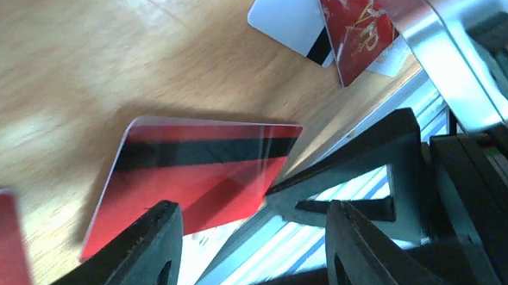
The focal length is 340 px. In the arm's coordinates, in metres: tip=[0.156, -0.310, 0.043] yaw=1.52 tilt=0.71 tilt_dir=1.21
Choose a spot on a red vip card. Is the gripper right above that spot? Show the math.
Red vip card: at (215, 167)
Spot straight below the gripper: (191, 150)
Gap right in the picture ≈ 0.009 m
Gap up in the picture ≈ -0.015 m
Picture right, in the arm's axes = (cos(yaw), sin(yaw)) = (cos(1.52), sin(1.52)) = (0.051, 0.999)
Picture up, in the arm's axes = (-sin(yaw), cos(yaw)) = (-0.999, 0.051)
Move = gap right × picture right + gap up × picture up = 0.009 × (0.051, 0.999) + (-0.015) × (-0.999, 0.051) = (0.015, 0.008) m
Target = tip + move = (0.156, -0.310) + (0.015, 0.008) = (0.171, -0.302) m
Distance to move = √(0.015² + 0.008²) = 0.017 m
Lined up (within 0.02 m)? 0.017 < 0.02, so yes
